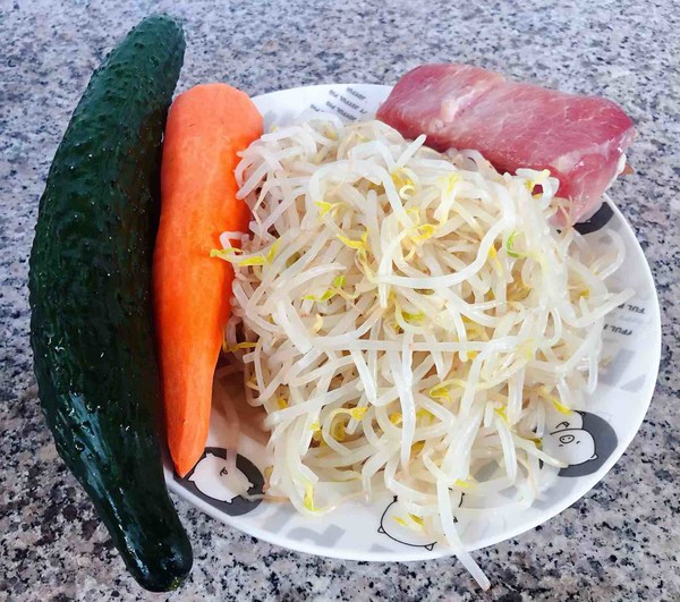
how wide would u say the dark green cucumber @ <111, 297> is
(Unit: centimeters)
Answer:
4 cm.
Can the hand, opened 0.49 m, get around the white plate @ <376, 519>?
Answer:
Yes.
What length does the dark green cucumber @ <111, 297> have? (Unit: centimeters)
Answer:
21 cm.
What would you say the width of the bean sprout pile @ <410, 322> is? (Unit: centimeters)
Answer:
17 cm.
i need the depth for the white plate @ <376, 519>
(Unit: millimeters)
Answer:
400 mm.
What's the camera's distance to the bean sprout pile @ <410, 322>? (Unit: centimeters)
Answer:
43 cm.
